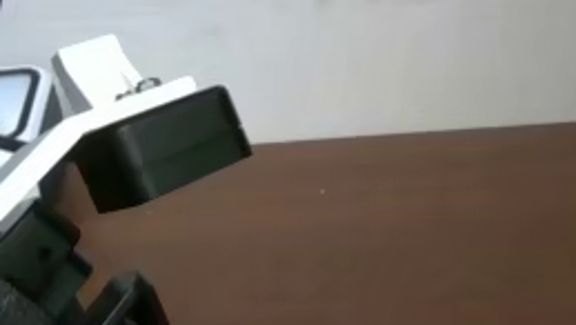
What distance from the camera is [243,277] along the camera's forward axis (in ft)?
1.490

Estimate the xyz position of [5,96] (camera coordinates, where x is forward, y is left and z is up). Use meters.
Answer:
(0.564, 0.209, 0.048)

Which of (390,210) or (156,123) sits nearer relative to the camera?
(156,123)

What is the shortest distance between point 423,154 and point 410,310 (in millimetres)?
212

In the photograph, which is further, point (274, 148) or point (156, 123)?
point (274, 148)

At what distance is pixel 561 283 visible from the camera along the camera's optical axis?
0.407 metres

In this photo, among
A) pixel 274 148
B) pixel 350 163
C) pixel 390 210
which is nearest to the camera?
pixel 390 210

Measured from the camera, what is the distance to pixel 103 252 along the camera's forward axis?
0.501 m

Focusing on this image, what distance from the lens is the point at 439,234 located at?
1.552 ft

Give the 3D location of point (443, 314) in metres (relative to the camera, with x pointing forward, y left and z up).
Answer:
(0.394, -0.088, -0.086)

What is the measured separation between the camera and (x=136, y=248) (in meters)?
0.502

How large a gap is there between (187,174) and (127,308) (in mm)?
49

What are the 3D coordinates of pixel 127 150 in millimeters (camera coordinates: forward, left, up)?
(206, 44, 3)

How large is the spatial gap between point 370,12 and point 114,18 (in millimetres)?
204

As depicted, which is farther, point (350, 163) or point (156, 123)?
point (350, 163)

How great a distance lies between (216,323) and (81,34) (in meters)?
0.303

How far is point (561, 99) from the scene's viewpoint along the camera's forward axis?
23.82 inches

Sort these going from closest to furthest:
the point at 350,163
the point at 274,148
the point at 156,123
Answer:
the point at 156,123 < the point at 350,163 < the point at 274,148

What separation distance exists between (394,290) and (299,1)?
26.6cm

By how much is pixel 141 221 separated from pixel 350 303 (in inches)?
7.55

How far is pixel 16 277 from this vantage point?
171 mm

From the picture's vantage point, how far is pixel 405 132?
63.0 cm

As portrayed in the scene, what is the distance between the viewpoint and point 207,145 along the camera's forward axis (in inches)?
8.64
